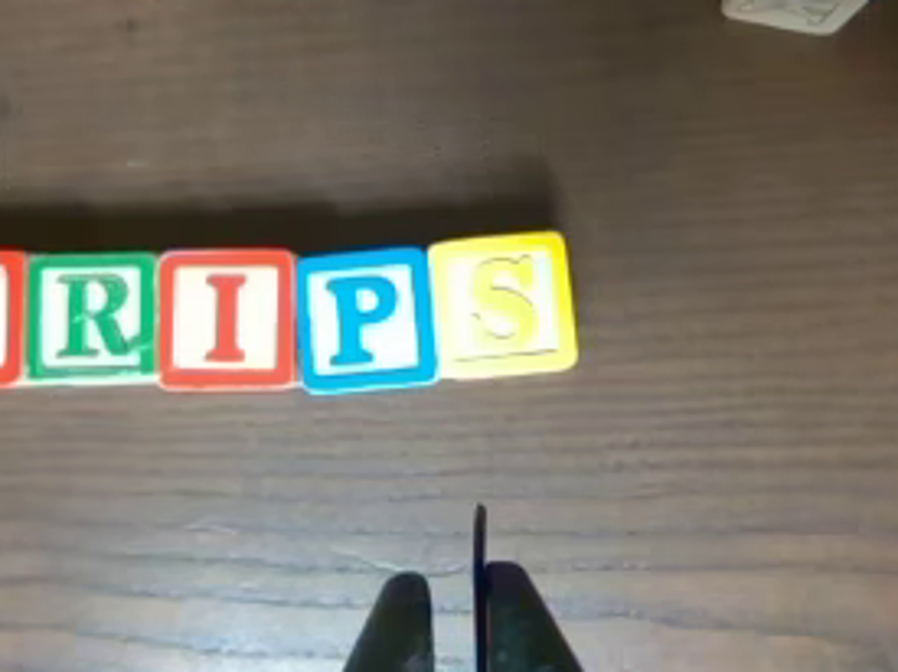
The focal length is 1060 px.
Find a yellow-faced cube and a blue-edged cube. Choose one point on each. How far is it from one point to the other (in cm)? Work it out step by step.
Yellow-faced cube: pixel (501, 272), depth ≈ 23.0 cm
Blue-edged cube: pixel (364, 295), depth ≈ 23.0 cm
Difference across the image ≈ 3.0 cm
Depth difference = 23.0 - 23.0 = 0.0 cm
Distance = √(difference across the image² + depth difference²) = √(3.0² + 0.0²) = 3.0 cm
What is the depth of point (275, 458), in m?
0.260
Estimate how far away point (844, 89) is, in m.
0.260
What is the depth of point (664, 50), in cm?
26.3
